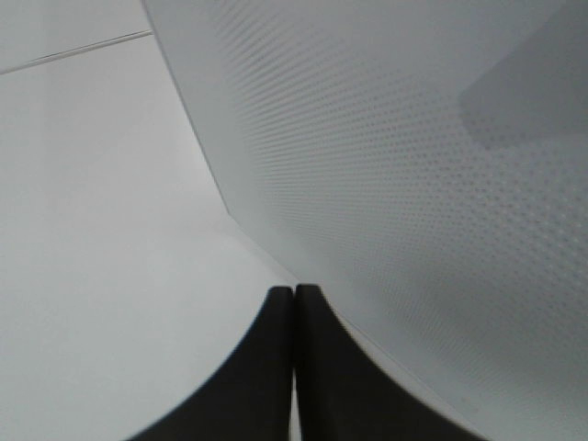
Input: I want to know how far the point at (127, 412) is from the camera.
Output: The point at (127, 412) sits about 10.6 in away.
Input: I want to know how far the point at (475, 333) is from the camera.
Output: The point at (475, 333) sits about 6.2 in away.
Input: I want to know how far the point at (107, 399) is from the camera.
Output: The point at (107, 399) sits about 10.8 in away.
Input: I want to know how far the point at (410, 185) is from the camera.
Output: The point at (410, 185) sits about 4.9 in away.
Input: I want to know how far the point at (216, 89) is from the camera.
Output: The point at (216, 89) sits about 7.0 in away.
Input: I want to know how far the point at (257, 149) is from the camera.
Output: The point at (257, 149) sits about 7.4 in away.
